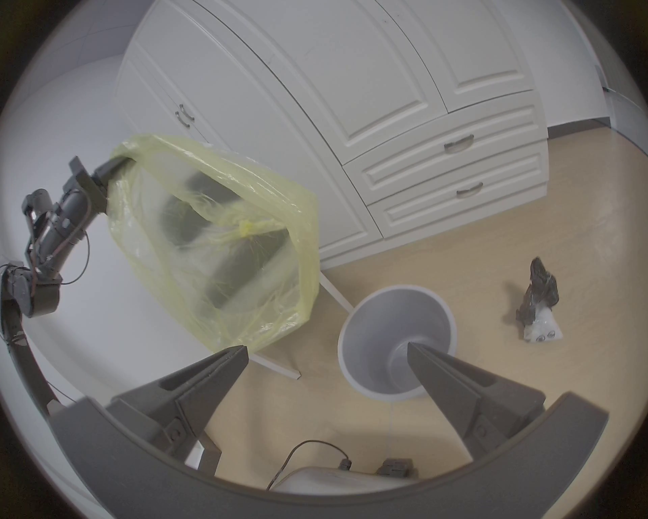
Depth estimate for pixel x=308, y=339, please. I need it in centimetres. Estimated at 72.4 centimetres.
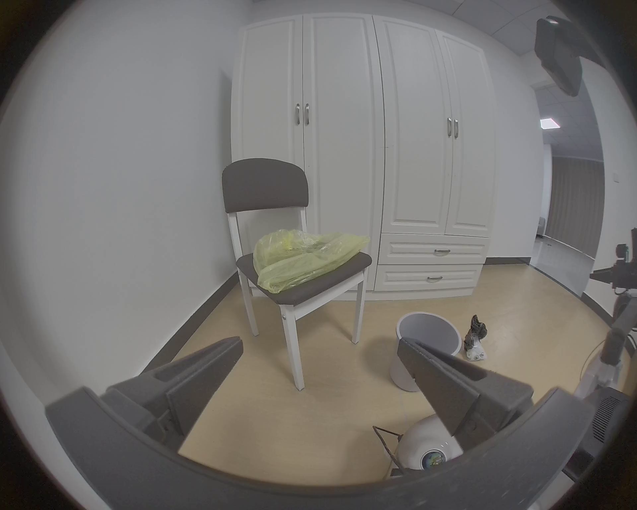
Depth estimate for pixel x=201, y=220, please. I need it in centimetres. Estimated at 88.7 centimetres.
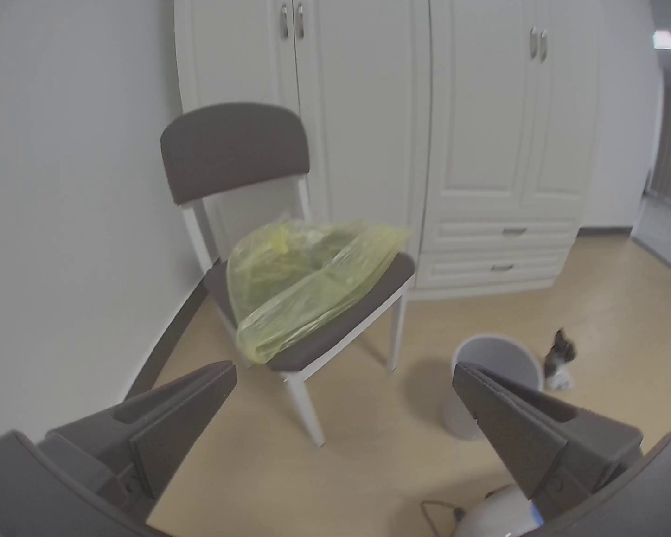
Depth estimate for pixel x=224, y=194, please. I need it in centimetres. Estimated at 78.0 centimetres.
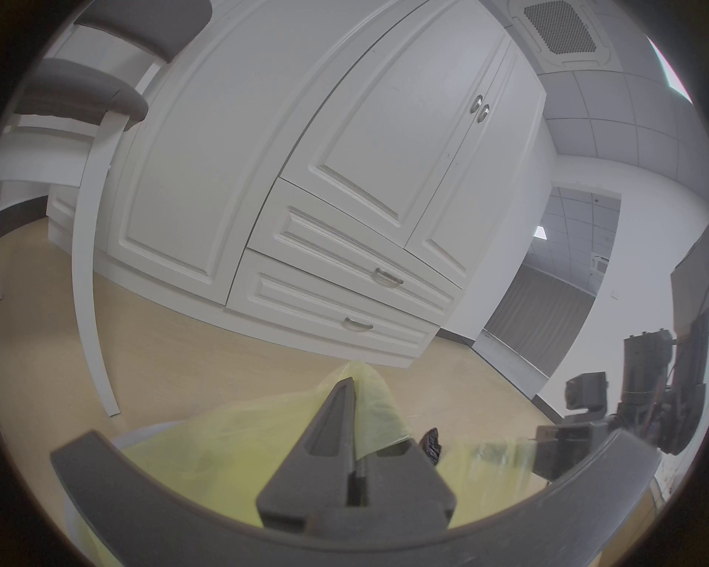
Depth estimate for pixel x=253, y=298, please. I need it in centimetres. Estimated at 48.0 centimetres.
